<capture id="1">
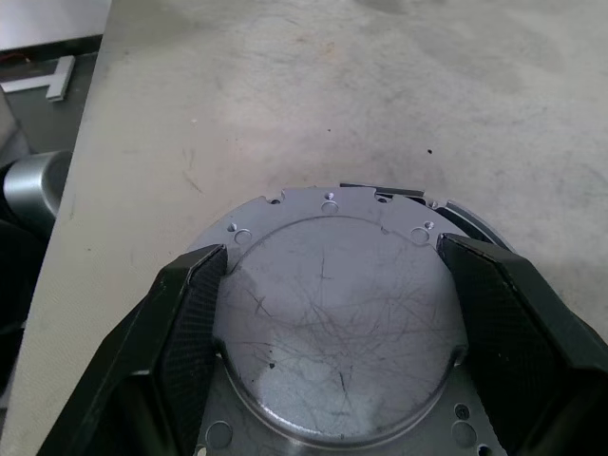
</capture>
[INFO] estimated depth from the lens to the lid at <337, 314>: 88 mm
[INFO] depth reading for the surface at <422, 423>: 75 mm
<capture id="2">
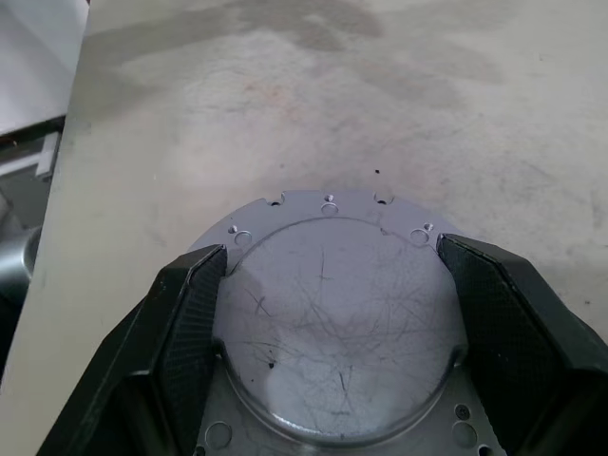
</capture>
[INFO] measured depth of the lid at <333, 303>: 92 mm
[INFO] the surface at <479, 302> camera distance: 82 mm
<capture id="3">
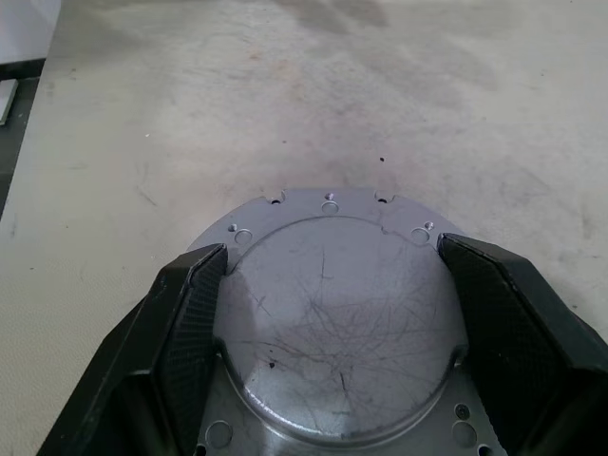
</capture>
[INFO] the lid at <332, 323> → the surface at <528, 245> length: 93 mm
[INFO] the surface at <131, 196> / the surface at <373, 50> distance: 157 mm
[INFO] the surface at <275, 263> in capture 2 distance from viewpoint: 101 mm
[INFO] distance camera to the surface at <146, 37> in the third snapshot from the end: 218 mm
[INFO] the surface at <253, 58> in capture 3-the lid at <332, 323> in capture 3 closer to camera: the lid at <332, 323> in capture 3
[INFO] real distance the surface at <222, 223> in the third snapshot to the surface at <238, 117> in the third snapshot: 86 mm
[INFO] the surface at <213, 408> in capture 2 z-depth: 80 mm
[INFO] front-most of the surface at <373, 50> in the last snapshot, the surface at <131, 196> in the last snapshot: the surface at <131, 196> in the last snapshot
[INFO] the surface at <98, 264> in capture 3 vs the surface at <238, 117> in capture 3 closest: the surface at <98, 264> in capture 3
